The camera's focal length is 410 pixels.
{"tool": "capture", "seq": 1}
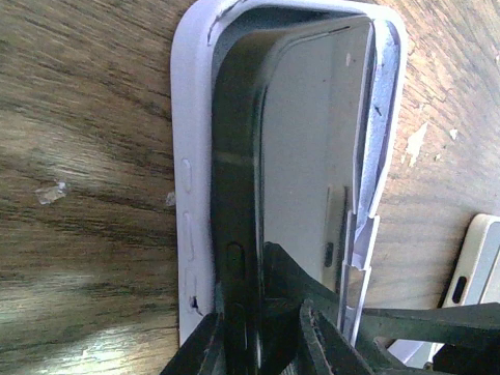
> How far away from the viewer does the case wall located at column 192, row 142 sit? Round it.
8 cm
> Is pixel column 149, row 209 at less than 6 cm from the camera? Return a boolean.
false
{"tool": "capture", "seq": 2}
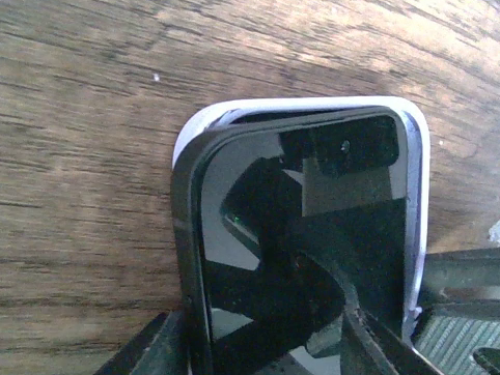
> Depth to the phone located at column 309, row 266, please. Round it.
10 cm
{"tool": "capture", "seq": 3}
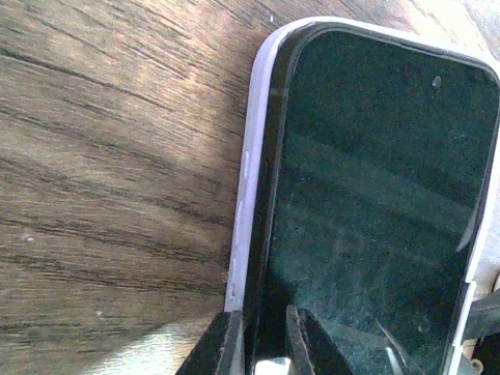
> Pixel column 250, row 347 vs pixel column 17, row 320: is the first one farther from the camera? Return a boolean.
true
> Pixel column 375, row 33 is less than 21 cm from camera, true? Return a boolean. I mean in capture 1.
true
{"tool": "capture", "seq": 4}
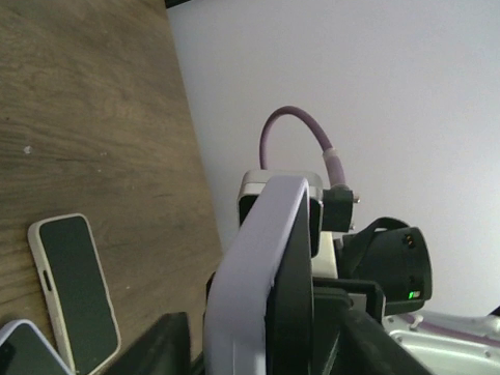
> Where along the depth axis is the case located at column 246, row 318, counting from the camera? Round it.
7 cm
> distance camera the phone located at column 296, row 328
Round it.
7 cm
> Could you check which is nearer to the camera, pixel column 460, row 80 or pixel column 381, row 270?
pixel column 381, row 270
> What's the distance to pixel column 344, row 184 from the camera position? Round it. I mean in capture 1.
13 cm
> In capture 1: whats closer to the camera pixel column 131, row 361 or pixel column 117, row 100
pixel column 117, row 100
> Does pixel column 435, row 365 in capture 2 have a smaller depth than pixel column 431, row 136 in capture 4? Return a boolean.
true
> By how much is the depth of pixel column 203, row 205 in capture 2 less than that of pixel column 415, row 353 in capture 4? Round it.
28 cm
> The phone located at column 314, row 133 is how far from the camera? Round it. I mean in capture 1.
11 cm
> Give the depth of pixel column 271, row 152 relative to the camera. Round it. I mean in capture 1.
10 cm
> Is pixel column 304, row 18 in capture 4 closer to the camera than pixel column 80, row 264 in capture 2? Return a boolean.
false
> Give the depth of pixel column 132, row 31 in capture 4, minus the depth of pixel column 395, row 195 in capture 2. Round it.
55 cm
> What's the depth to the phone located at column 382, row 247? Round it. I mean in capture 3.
11 cm
